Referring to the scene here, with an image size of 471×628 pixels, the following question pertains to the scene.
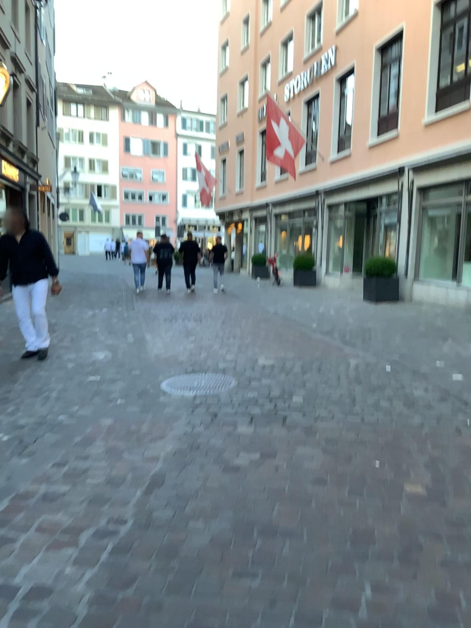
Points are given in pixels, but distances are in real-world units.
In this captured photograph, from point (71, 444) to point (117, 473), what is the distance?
60 centimetres

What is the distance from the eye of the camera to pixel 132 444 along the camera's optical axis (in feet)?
11.0

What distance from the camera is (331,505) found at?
2.57m

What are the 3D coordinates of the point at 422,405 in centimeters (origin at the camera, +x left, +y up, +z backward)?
(-158, -82, -441)

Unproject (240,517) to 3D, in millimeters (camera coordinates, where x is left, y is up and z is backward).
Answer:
(-27, -977, -2426)

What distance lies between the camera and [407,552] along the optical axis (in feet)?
7.18

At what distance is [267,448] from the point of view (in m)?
3.31

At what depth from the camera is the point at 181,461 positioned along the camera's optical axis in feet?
10.1

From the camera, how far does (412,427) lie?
12.6ft

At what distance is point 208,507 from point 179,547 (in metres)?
0.36

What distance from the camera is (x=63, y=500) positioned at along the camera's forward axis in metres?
2.59

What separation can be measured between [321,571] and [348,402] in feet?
8.22

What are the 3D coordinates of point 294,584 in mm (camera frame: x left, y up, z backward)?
(-223, -1031, -1948)

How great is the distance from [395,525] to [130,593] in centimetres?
123

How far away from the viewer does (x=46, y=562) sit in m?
2.06

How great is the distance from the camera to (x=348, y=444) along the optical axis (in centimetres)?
344
